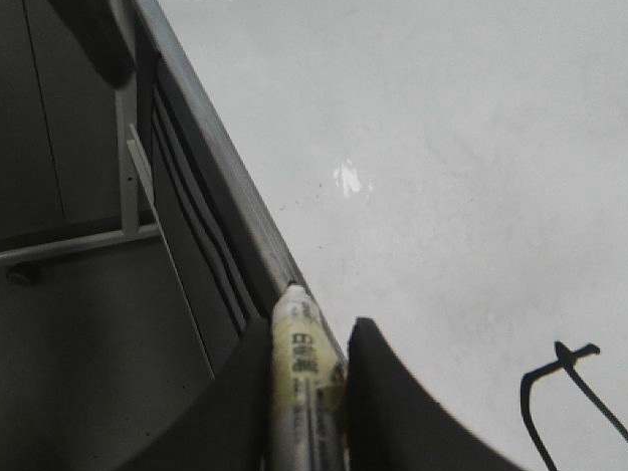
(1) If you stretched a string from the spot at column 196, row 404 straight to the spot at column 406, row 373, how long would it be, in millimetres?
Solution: 37
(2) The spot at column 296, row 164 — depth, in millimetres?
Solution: 343
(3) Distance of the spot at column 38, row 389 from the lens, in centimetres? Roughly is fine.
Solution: 109
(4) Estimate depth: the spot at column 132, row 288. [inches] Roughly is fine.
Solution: 48
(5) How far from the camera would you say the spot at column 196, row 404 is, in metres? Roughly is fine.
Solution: 0.08
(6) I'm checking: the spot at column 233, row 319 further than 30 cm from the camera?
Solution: yes
